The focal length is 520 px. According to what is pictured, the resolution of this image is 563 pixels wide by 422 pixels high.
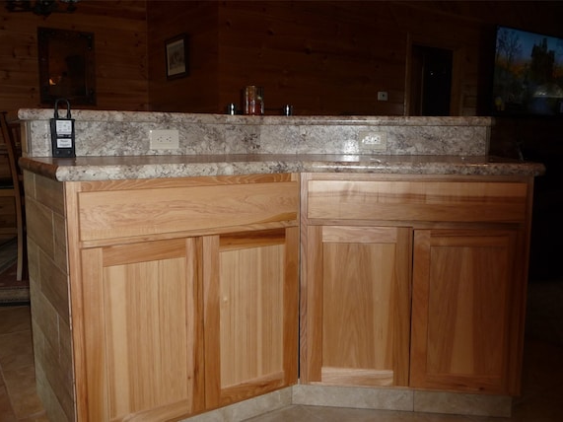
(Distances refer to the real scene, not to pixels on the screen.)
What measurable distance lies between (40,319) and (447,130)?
5.73 feet

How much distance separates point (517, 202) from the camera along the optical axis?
69.8 inches

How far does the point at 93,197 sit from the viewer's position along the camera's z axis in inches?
55.3

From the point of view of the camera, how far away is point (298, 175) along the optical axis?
5.83ft

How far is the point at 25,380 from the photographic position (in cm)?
221

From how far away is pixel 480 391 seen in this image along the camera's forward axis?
1871 millimetres

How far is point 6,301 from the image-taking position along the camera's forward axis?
3.20m

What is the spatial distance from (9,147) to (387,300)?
274 centimetres

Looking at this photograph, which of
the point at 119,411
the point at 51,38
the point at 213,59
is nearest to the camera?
the point at 119,411

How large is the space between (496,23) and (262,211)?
20.0 ft

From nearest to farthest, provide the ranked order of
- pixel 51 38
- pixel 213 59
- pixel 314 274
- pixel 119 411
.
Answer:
pixel 119 411 → pixel 314 274 → pixel 213 59 → pixel 51 38

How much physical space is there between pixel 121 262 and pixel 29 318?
179 centimetres

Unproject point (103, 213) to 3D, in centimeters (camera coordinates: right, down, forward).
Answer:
(-49, 1, 143)

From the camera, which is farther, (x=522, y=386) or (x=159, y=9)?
(x=159, y=9)

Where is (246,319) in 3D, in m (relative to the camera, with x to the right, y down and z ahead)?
(-0.12, 0.37, 1.75)

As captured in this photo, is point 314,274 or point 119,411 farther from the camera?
point 314,274

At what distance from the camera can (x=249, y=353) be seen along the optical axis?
70.0 inches

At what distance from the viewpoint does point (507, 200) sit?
177 centimetres

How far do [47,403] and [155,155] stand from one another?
980mm

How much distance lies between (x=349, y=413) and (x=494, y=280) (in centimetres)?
71

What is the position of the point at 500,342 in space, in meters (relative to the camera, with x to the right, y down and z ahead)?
(0.77, 0.46, 1.84)

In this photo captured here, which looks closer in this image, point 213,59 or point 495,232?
point 495,232

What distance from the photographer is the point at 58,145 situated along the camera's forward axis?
5.75ft
